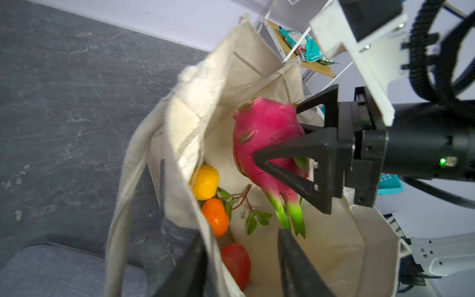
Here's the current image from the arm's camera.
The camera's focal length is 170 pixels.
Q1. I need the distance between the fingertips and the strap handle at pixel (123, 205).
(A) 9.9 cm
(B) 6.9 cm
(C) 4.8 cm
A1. B

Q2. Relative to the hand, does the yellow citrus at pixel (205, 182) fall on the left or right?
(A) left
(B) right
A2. A

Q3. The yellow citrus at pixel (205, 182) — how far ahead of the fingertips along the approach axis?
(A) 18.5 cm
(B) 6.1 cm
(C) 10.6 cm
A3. A

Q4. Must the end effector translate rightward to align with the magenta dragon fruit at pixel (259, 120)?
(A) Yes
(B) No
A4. A

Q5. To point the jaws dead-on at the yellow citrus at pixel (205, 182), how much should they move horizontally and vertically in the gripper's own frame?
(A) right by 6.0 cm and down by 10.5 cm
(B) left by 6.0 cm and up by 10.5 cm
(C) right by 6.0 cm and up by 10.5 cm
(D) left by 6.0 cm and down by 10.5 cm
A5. D

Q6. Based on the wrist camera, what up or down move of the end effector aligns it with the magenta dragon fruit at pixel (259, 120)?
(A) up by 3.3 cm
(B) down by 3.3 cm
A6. A

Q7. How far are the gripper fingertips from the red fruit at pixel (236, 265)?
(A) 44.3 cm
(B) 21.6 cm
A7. B

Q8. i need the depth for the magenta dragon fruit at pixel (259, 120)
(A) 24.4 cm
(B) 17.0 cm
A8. B

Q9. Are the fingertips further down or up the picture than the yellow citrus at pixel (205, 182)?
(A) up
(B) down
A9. B

